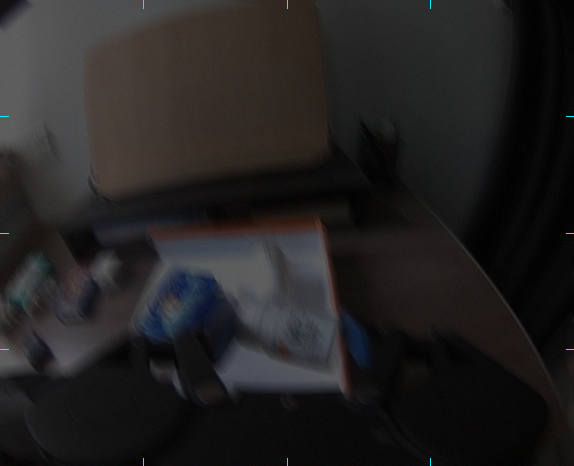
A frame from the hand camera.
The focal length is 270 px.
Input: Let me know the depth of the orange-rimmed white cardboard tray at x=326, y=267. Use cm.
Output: approx. 26.8 centimetres
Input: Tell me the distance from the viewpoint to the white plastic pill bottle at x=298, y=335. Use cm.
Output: approx. 12.1 centimetres
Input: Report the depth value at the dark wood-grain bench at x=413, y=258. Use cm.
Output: approx. 33.2 centimetres
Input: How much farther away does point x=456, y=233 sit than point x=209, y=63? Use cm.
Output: approx. 40.5 centimetres
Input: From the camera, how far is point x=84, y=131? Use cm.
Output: approx. 41.2 centimetres
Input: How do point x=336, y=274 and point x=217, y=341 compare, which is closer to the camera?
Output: point x=217, y=341
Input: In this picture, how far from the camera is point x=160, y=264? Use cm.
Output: approx. 34.9 centimetres
